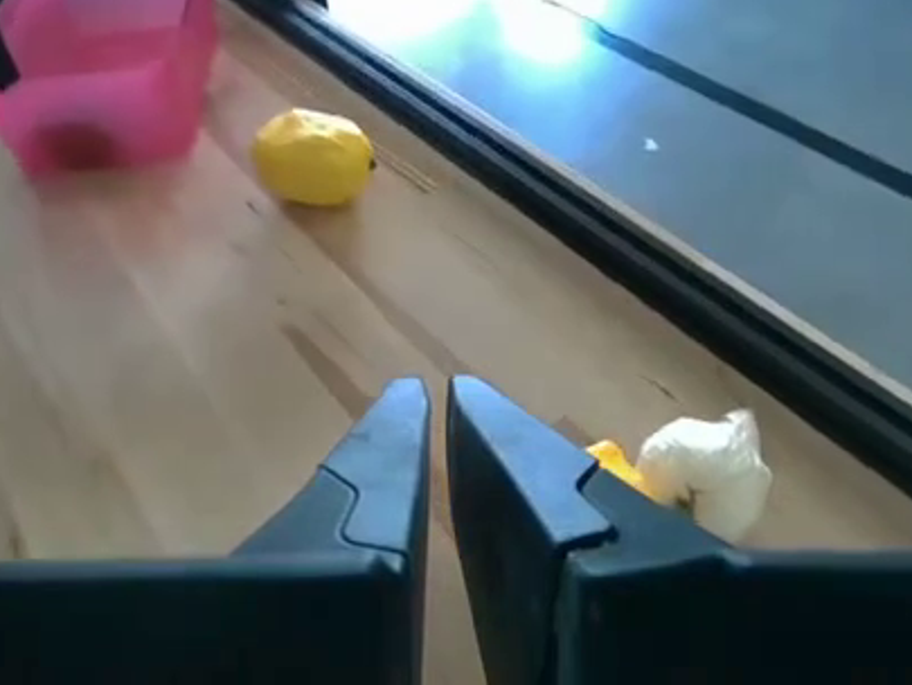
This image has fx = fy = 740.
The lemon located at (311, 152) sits 37.2 centimetres from the camera.
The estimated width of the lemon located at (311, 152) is 6.3 centimetres.
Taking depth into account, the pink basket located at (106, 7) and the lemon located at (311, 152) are 26.4 centimetres apart.
